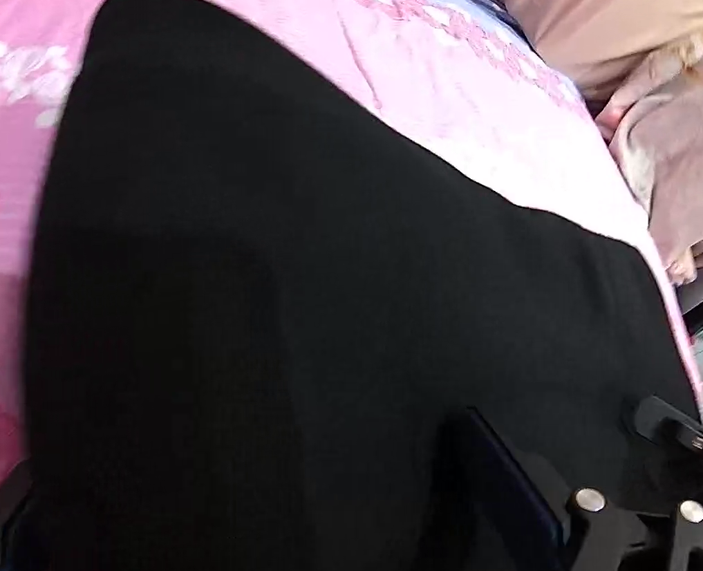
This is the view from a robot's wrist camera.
the black pants at (283, 289) camera range:
0.117 meters.
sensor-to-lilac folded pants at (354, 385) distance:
Lilac folded pants not visible.
